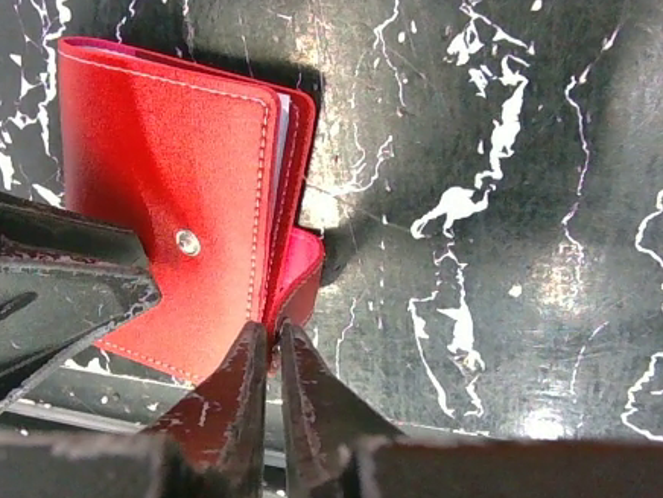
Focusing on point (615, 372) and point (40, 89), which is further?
point (40, 89)

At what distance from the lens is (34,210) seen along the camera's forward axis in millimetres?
162

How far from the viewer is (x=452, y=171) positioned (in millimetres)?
164

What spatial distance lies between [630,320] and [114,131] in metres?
0.153

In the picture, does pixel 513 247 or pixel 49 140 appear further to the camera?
pixel 49 140

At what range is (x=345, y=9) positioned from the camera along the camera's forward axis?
0.510 ft

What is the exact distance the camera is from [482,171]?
162mm

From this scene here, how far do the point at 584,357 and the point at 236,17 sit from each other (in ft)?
0.449

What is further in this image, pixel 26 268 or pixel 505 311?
pixel 505 311

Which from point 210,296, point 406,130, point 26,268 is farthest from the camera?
point 210,296

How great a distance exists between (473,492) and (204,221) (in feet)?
0.485

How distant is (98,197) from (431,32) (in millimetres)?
110

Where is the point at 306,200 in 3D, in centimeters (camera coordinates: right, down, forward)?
(-0.8, -1.5, 18.0)

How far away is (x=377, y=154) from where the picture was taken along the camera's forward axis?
0.168m

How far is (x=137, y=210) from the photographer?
0.180m

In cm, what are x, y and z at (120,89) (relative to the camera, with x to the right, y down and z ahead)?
(-5.9, -4.4, 16.2)

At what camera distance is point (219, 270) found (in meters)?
0.178

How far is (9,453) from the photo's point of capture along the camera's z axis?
0.033m

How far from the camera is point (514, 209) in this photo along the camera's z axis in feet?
0.536

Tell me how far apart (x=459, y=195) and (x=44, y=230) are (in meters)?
0.118

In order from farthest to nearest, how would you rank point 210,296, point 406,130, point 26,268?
point 210,296 > point 406,130 > point 26,268

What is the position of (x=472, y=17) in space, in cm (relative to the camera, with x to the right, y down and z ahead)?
(3.4, -5.6, 14.8)
